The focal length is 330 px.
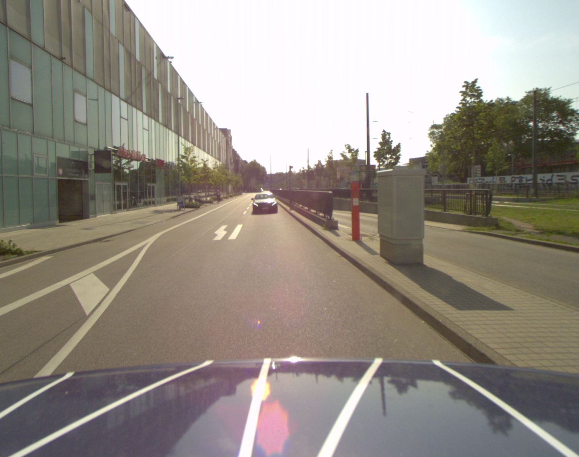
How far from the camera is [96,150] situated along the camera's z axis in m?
21.0

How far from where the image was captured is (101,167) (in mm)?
20353

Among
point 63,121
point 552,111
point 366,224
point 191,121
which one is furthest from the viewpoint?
point 552,111

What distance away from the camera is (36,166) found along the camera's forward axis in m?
15.2

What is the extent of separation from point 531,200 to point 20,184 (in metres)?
30.5

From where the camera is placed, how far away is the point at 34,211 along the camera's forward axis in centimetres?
1529

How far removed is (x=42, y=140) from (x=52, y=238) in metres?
6.25

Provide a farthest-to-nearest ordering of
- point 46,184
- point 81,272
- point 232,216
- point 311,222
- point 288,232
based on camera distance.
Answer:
point 232,216, point 46,184, point 311,222, point 288,232, point 81,272

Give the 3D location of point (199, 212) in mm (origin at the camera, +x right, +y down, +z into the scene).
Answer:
(-7575, -1349, 26992)

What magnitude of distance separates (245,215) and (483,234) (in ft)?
51.4

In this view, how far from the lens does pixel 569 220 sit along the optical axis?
13.2 metres

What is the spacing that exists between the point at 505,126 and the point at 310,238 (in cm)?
7998

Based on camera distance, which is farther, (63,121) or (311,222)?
(63,121)

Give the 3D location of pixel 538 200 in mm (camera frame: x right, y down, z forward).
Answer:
(16946, -2041, 23732)

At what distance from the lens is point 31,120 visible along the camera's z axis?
14.7 m

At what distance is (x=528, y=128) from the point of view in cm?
6697

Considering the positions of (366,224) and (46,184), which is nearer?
(366,224)

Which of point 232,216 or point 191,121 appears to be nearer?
point 232,216

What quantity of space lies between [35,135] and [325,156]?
34209mm

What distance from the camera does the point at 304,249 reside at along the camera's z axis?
8917 millimetres

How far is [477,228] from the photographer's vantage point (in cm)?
1150

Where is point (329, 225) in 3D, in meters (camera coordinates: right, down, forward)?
(1.34, -0.16, 11.75)

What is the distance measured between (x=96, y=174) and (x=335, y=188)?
2424cm
